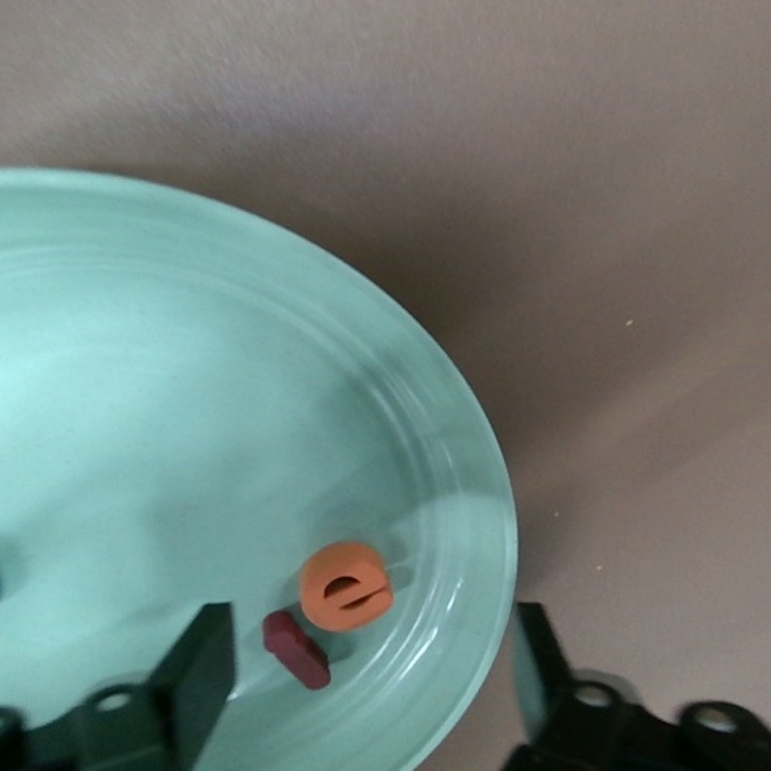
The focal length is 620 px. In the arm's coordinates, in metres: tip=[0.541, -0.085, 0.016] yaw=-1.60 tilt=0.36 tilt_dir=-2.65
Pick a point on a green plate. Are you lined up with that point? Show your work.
Green plate: pixel (159, 400)
Going straight down, the gripper lands at: (368, 600)
Offset right in the image ≈ -0.047 m
Offset up in the image ≈ 0.063 m
Image right, in the arm's axes = (cos(yaw), sin(yaw)) = (cos(-1.60), sin(-1.60)) = (-0.029, -1.000)
Image up, in the arm's axes = (-sin(yaw), cos(yaw)) = (1.000, -0.029)
Move = offset right × image right + offset up × image up = -0.047 × (-0.029, -1.000) + 0.063 × (1.000, -0.029) = (0.064, 0.045) m
Goal = tip + move = (0.541, -0.085) + (0.064, 0.045) = (0.605, -0.040) m
Distance to move = √(0.064² + 0.045²) = 0.078 m
Lined up (within 0.02 m)? 0.078 ≥ 0.02, so no
